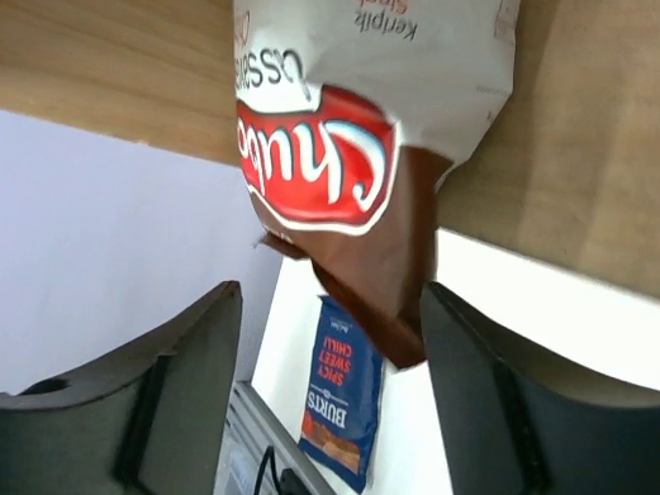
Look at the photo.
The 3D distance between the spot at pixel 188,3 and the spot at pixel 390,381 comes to 16.6 inches.
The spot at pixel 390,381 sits 21.3 inches from the camera.
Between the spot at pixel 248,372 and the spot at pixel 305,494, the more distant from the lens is the spot at pixel 248,372.
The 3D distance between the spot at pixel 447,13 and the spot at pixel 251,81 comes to 3.4 inches.
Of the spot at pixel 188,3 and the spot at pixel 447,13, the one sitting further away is the spot at pixel 188,3.
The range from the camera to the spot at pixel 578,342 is 14.8 inches.
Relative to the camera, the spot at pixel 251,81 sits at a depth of 8.1 inches.
